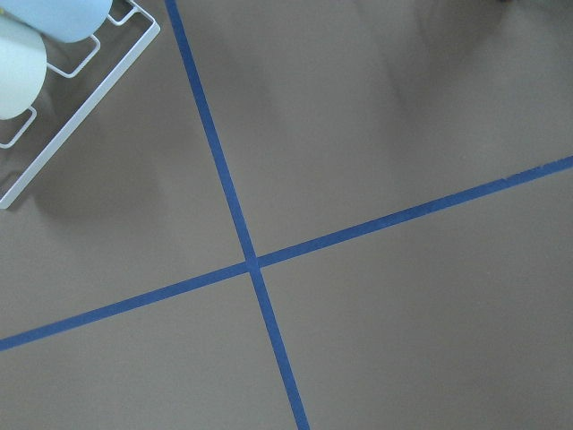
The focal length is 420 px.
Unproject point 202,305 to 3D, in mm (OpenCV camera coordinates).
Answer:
(-74, 78, 369)

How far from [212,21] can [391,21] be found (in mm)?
165

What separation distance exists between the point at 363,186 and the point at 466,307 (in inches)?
5.33

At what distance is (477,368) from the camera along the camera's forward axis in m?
0.353

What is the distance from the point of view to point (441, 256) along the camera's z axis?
0.361 m

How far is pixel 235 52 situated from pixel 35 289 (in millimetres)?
284

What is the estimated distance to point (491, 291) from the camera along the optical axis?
356 mm

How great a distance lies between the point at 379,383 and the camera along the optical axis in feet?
1.169

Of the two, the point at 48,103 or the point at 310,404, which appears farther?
the point at 48,103

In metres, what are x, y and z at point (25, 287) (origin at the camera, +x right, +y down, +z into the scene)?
(-0.238, 0.063, 0.378)

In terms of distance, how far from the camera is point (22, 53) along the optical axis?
29.7 cm

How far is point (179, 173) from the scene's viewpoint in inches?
14.89

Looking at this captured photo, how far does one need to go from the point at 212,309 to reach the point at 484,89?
31.0cm

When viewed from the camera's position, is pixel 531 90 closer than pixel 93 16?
No

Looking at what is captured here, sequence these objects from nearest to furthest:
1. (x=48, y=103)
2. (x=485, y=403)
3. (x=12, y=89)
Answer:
(x=12, y=89)
(x=485, y=403)
(x=48, y=103)

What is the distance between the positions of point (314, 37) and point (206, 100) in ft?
0.377

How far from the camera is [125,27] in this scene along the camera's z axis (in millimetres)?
389

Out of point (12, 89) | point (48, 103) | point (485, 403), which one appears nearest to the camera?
point (12, 89)

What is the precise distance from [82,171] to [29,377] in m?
0.191

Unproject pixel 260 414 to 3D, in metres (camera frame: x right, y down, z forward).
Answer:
(-0.023, 0.170, 0.360)

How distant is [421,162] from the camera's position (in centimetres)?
36.8

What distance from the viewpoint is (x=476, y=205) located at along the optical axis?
14.27 inches
